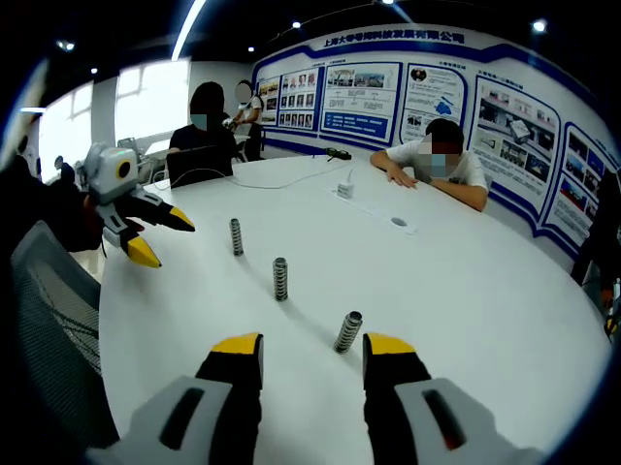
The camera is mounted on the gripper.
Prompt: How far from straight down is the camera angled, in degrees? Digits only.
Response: 59

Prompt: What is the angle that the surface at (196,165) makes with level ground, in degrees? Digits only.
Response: 81

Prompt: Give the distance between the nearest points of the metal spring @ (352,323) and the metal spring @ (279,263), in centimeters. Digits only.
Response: 8.0

